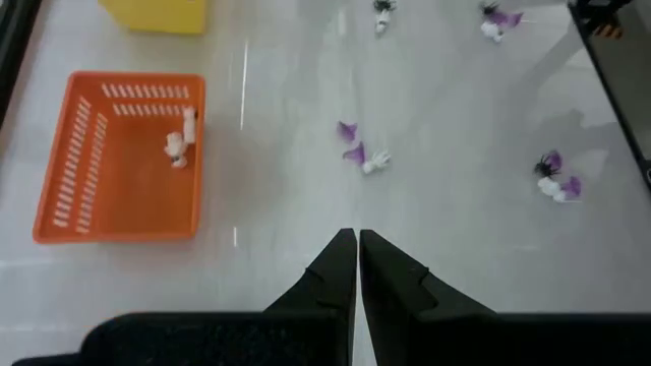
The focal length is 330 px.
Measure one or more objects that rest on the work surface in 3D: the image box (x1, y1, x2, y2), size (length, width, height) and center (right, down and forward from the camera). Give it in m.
1. orange plastic basket: [33, 72, 204, 243], [0.153, 0.111, 0.057], [-0.166, -0.018, 0.296] m

